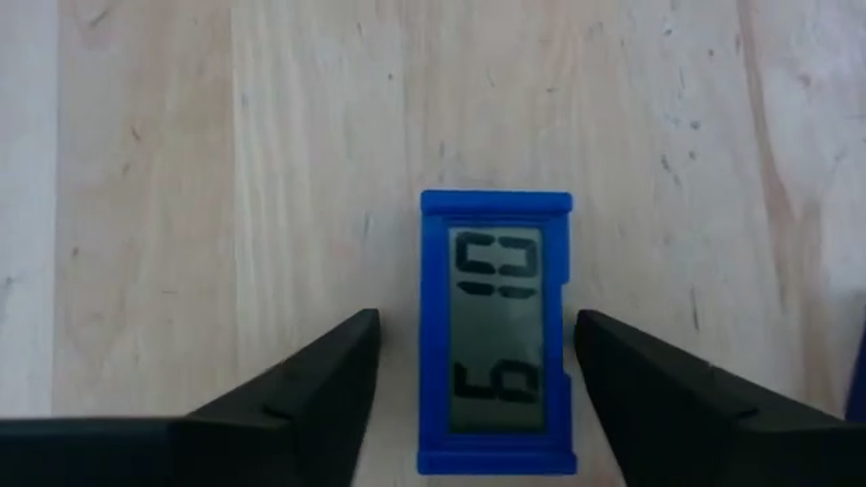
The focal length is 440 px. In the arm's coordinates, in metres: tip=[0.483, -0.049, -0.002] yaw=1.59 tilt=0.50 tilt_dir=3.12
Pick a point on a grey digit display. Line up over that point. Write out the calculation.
Grey digit display: at (497, 332)
Going straight down, the gripper lands at: (477, 324)
Gap right in the image ≈ 0.003 m
Gap up in the image ≈ -0.002 m
Image right, in the arm's axes = (cos(yaw), sin(yaw)) = (cos(1.59), sin(1.59)) = (-0.019, 1.000)
Image up, in the arm's axes = (-sin(yaw), cos(yaw)) = (-1.000, -0.019)
Move = gap right * image right + gap up * image up = 0.003 * (-0.019, 1.000) + (-0.002) * (-1.000, -0.019) = (0.002, 0.003) m
Target = tip + move = (0.483, -0.049) + (0.002, 0.003) = (0.485, -0.046) m
Length of the move = sqrt(0.002^2 + 0.003^2) = 0.004 m
Lined up already (within 0.02 m)? 0.004 < 0.02, so yes
